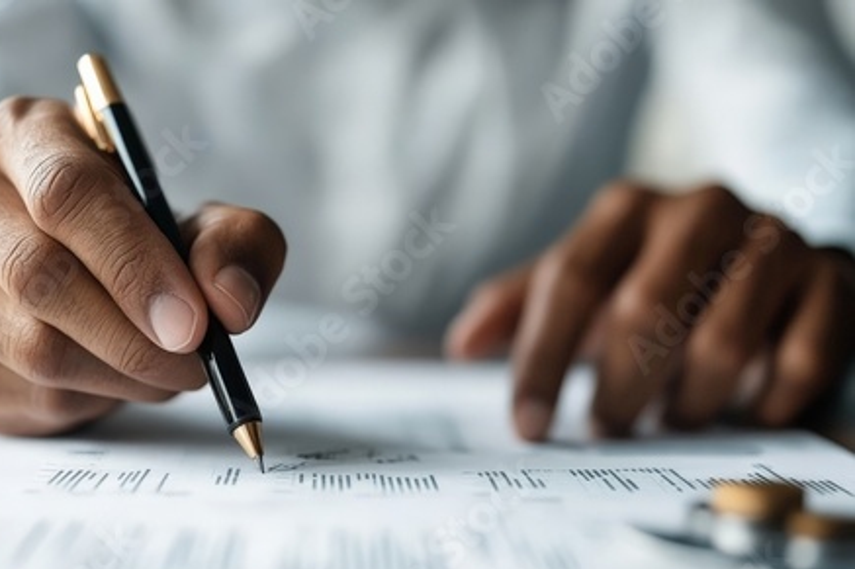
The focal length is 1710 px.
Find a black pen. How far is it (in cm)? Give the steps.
Pixel: (149, 192)
Edge pixels: (87, 55), (263, 470)
Span in the image = sqrt((263 - 87)^2 + (470 - 55)^2) = 451 px
Real span ≈ 13.1 cm
Depth = focal length * real span / span in the image = 1710 * 13.1 / 451 = 49.7 cm
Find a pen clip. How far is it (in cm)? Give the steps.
Pixel: (90, 120)
Edge pixels: (75, 88), (110, 153)
Span in the image = sqrt((110 - 75)^2 + (153 - 88)^2) = 74 px
Real span ≈ 2.2 cm
Depth = focal length * real span / span in the image = 1710 * 2.2 / 74 = 50.8 cm
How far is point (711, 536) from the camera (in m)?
0.415
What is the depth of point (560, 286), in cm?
58.4
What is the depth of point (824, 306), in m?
0.593
